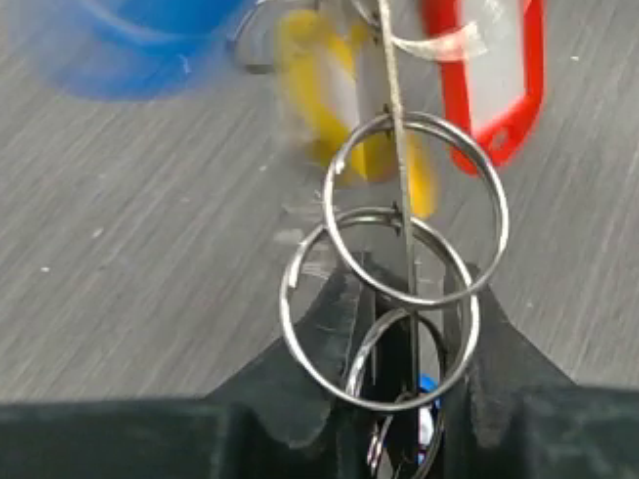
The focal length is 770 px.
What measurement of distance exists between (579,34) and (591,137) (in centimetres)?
5.9

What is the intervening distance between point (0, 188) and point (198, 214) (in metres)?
0.081

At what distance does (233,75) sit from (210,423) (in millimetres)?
302

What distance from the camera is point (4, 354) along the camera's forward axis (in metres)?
0.272

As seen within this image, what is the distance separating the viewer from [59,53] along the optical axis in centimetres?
35.1

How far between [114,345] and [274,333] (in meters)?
0.054

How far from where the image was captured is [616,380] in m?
0.237

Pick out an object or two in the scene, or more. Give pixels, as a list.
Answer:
- keyring (391, 217)

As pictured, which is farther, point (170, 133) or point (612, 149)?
point (170, 133)

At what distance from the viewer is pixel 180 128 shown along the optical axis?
318 millimetres

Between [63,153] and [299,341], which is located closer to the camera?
[299,341]

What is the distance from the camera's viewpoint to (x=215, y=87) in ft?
1.076

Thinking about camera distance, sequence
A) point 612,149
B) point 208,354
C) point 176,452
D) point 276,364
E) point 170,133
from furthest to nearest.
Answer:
point 170,133 → point 612,149 → point 208,354 → point 276,364 → point 176,452

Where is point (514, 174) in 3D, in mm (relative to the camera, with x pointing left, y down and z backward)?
(-74, -24, -284)

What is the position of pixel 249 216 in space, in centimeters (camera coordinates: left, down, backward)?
(2.5, -0.9, -29.0)

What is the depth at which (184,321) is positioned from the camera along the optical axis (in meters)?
0.270

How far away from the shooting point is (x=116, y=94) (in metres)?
0.333

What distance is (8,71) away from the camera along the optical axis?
348 mm
